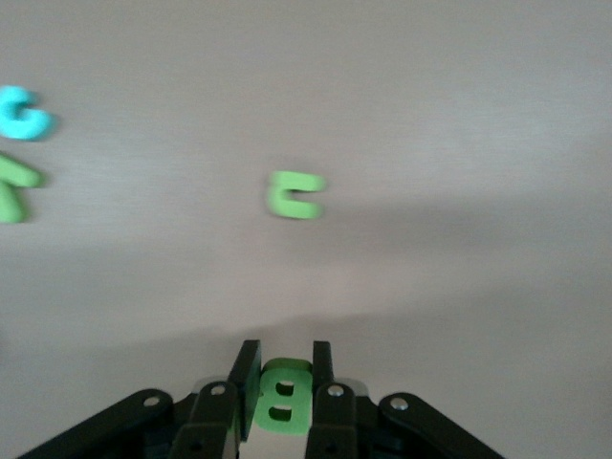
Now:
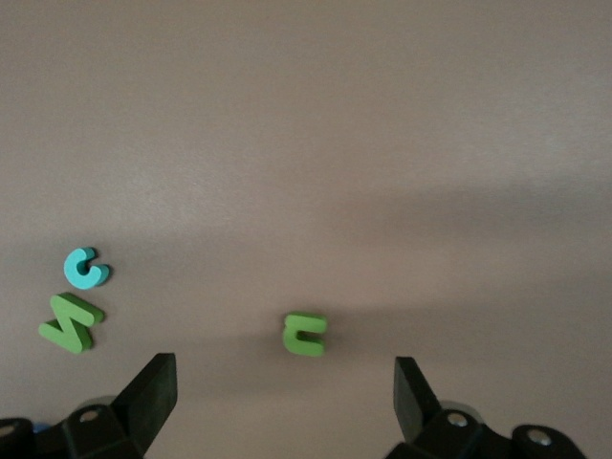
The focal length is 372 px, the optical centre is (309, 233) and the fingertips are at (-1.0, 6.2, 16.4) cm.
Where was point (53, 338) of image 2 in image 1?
out of view
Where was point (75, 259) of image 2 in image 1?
[4, 97]
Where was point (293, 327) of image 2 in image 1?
[282, 187]
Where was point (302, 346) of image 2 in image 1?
[292, 207]
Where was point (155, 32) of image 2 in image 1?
out of view
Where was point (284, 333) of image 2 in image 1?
[270, 193]
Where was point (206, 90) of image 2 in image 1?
out of view
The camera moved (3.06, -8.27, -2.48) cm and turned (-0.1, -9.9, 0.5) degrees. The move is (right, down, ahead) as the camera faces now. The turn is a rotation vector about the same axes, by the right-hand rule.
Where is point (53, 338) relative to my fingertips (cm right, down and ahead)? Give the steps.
Match in image 1: out of view, so can't triangulate
Depth ≈ 23.8 cm
Right of the camera ≈ -16.6 cm
Down from the camera ≈ 6.8 cm
From the fingertips = (right, down, depth) - fingertips = (-16.6, 6.8, 23.8) - (-1.0, 6.2, 16.4) = (-15.6, 0.6, 7.4) cm
Would the fingertips close on that exact spot? no
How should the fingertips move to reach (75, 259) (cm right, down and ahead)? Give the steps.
Match in image 1: (4, 97)
Lens distortion: small
Without the rotation = (4, 97) rotated by (0.1, 9.9, -0.5) degrees = (98, 114)
Disparity in y = 114 - 259 = -145 px
Pixels from centre = 114 - 233 = -119 px
Depth = (focal length × move down - pixels from centre × move ahead) / disparity = (372 × (-8.27) - (-119) × (-2.48)) / (-145) = (-3076.44 - 295.12) / (-145) = -3371.56 / (-145) = 23.3 cm
Right of the camera = (x - centre x) × depth / focal length = (75 - 309) × 23.3 / 372 = -14.7 cm
Down from the camera = (y - centre y) × depth / focal length = (259 - 233) × 23.3 / 372 = 1.6 cm
From the fingertips = (right, down, depth) - fingertips = (-14.7, 1.6, 23.3) - (-1.0, 6.2, 16.4) = (-13.7, -4.6, 6.9) cm
Would the fingertips close on that exact spot? no
